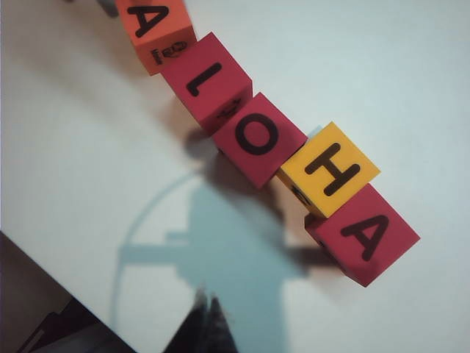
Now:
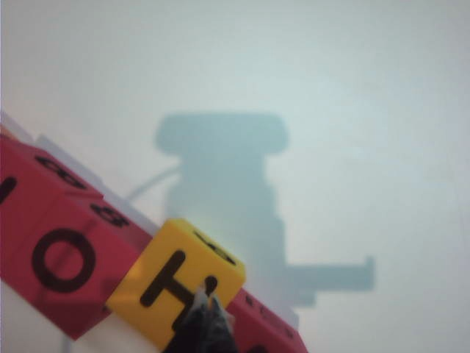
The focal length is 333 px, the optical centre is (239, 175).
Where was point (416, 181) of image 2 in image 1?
out of view
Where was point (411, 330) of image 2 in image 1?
out of view
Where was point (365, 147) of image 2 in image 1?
out of view
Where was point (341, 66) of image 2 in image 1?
out of view
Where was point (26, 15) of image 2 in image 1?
out of view
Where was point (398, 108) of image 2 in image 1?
out of view
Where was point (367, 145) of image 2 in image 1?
out of view
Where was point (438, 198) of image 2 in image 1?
out of view
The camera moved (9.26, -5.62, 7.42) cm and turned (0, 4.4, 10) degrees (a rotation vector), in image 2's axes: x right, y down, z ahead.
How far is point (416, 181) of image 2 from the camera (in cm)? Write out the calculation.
Match in image 1: out of view, so can't triangulate
Estimated depth ≈ 22.1 cm
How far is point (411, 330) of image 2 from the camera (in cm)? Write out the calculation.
Match in image 1: out of view, so can't triangulate
Estimated depth ≈ 20.9 cm
